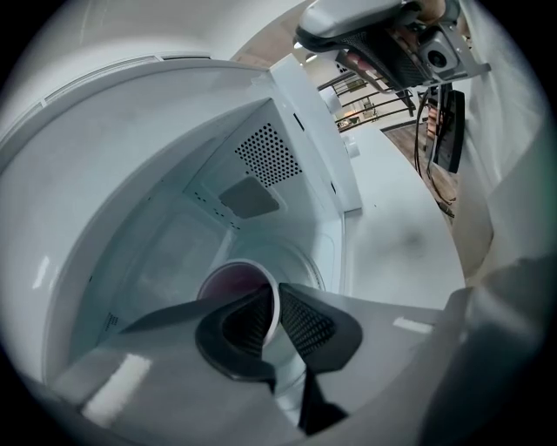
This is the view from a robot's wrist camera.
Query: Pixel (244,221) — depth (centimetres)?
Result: approximately 28.2 centimetres
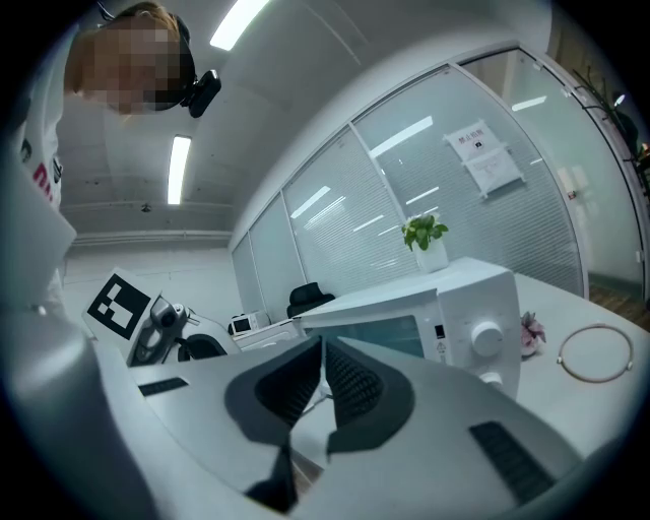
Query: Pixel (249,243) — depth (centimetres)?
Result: approximately 233.3 centimetres
